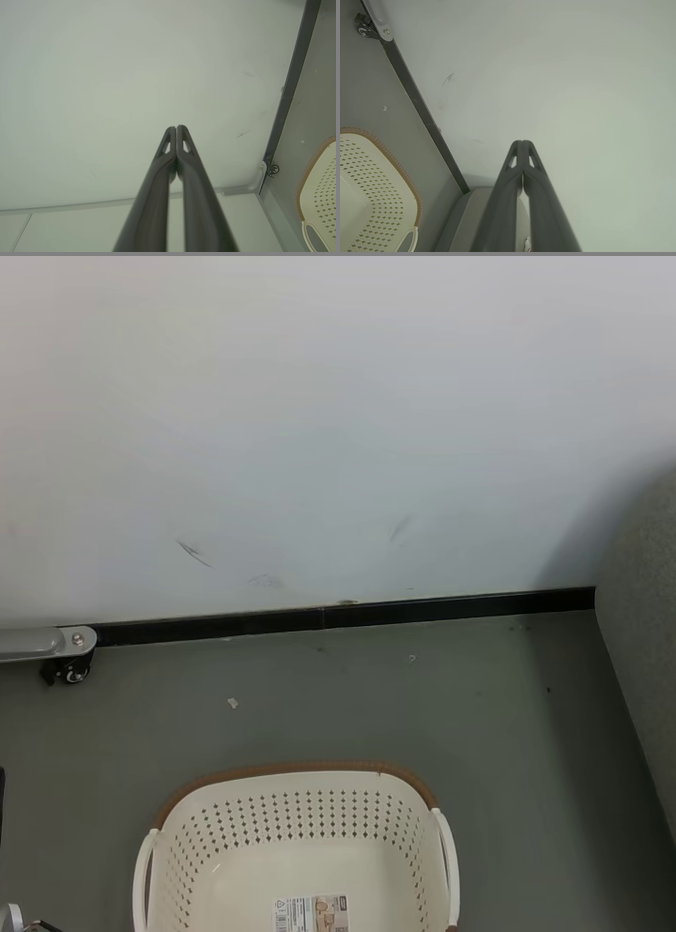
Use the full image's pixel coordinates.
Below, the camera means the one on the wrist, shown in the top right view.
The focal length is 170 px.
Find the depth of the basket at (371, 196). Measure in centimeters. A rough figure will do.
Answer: 45 centimeters
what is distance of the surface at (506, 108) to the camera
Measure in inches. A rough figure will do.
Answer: 24 inches
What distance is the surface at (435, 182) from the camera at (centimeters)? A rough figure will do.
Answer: 74 centimeters
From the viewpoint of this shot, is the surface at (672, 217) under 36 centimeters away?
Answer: No
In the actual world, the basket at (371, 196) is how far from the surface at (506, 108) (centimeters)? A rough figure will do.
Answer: 44 centimeters
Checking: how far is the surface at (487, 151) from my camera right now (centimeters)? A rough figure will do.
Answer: 73 centimeters
